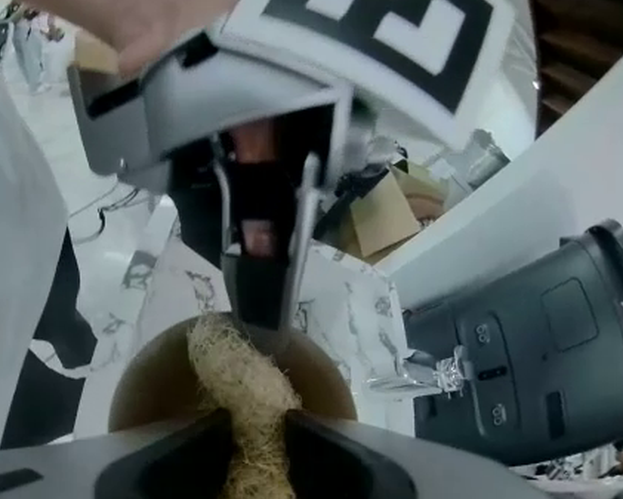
Query: Which sits further from the lens, the spot at column 243, row 107 or the spot at column 280, row 293?
(1) the spot at column 243, row 107
(2) the spot at column 280, row 293
Result: (2)
Query: the camera and the spot at column 224, row 172 more than 16 cm apart?
(1) Yes
(2) No
Result: (2)
Query: Using depth, how far is the spot at column 280, row 293 from the spot at column 135, row 228?
(1) 130.0 cm
(2) 241.7 cm
Result: (1)
Query: Depth reading at the spot at column 163, row 293?
(1) 67.4 cm
(2) 32.6 cm
Result: (2)
Query: Estimate the true distance between the spot at column 243, row 107 and the spot at column 221, row 120.
Result: 0.6 cm
Query: Depth to the spot at column 278, row 277, please.
(1) 5.1 cm
(2) 12.1 cm
(3) 7.9 cm
(4) 18.7 cm
Result: (3)
Query: For this image, determine the depth of the spot at column 135, row 228.
(1) 98.8 cm
(2) 210.8 cm
(3) 449.8 cm
Result: (1)
